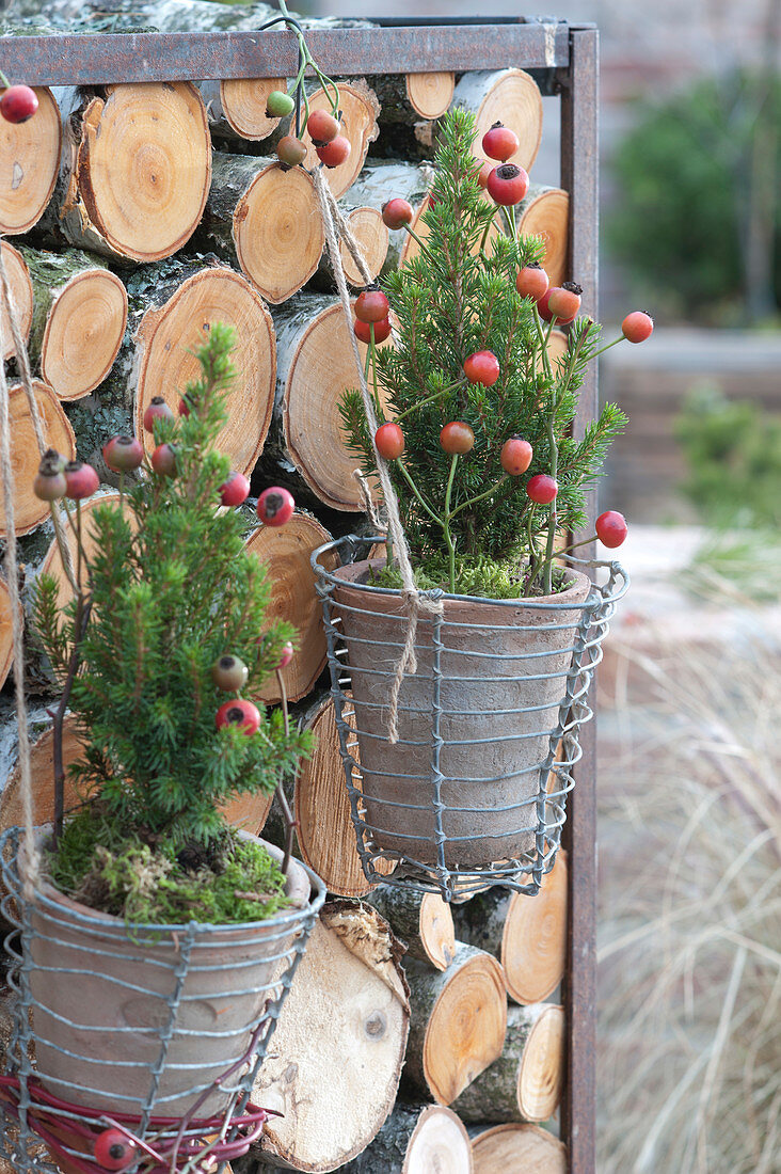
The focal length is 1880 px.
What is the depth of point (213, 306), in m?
0.920
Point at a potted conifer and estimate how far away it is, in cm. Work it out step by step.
Location: (474, 521)
Endpoints: (456, 868), (497, 128)
Size in pixels = sqrt((497 - 456)^2 + (868 - 128)^2) = 741 px
Real size ≈ 35.3 cm
Depth = focal length * real size / size in pixels = 1880 * 35.3 / 741 = 89.6 cm
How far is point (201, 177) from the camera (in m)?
0.913
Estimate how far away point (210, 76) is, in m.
0.903
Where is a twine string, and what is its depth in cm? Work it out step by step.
Location: (384, 477)
Endpoints: (318, 167), (394, 740)
Size in pixels = sqrt((394 - 318)^2 + (740 - 167)^2) = 578 px
Real size ≈ 26.6 cm
Depth = focal length * real size / size in pixels = 1880 * 26.6 / 578 = 86.5 cm
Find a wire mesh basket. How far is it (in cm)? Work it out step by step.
Location: (459, 723)
Endpoints: (459, 596), (463, 894)
Size in pixels = sqrt((463 - 459)^2 + (894 - 596)^2) = 298 px
Real size ≈ 14.3 cm
Depth = focal length * real size / size in pixels = 1880 * 14.3 / 298 = 90.2 cm
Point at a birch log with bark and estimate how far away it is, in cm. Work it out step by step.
Location: (131, 171)
Endpoints: (111, 259), (153, 83)
Size in pixels = sqrt((153 - 111)^2 + (259 - 83)^2) = 181 px
Real size ≈ 8.5 cm
Depth = focal length * real size / size in pixels = 1880 * 8.5 / 181 = 88.3 cm
